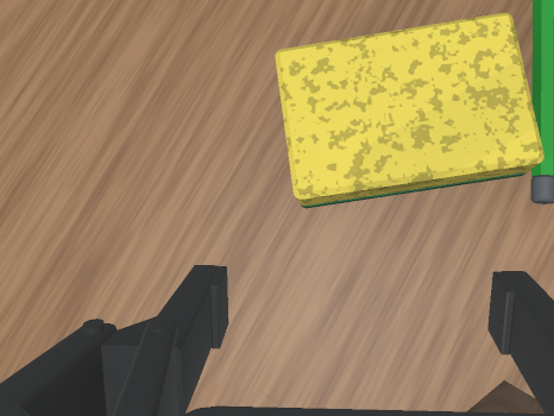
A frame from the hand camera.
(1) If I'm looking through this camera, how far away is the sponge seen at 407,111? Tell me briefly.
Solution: From where the picture was taken, the sponge seen at 407,111 is about 7.9in away.
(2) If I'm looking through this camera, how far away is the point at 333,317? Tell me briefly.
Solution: From where the picture was taken, the point at 333,317 is about 8.6in away.
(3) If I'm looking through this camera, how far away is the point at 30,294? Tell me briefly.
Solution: From where the picture was taken, the point at 30,294 is about 9.3in away.
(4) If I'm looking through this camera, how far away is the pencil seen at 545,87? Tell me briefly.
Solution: From where the picture was taken, the pencil seen at 545,87 is about 8.3in away.
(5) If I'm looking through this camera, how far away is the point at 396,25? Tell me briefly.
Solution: From where the picture was taken, the point at 396,25 is about 9.1in away.
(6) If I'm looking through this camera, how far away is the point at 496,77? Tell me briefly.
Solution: From where the picture was taken, the point at 496,77 is about 7.8in away.
